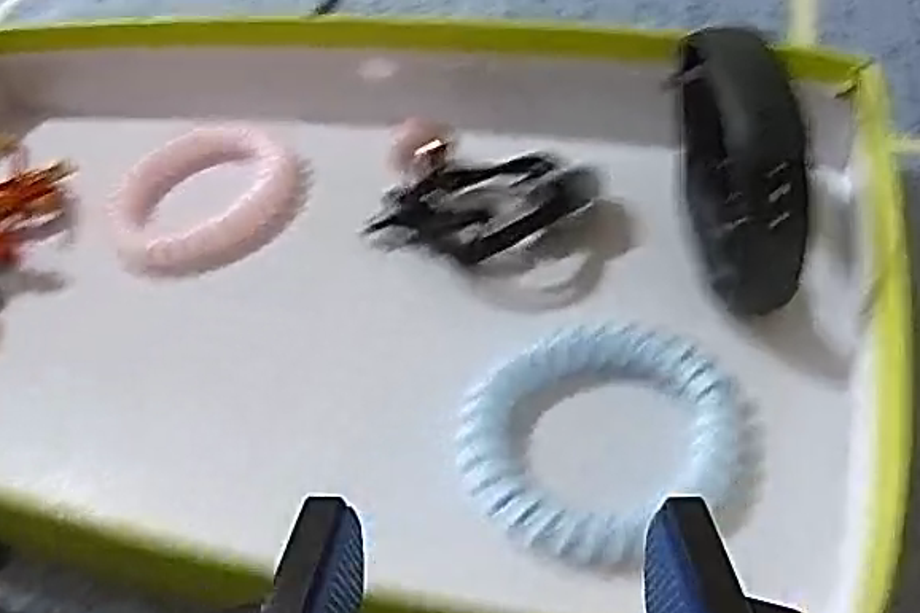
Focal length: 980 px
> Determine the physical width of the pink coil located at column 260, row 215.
5cm.
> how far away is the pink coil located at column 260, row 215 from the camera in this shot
25cm.
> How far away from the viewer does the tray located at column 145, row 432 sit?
21cm.
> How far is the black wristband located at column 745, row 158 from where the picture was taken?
18cm.
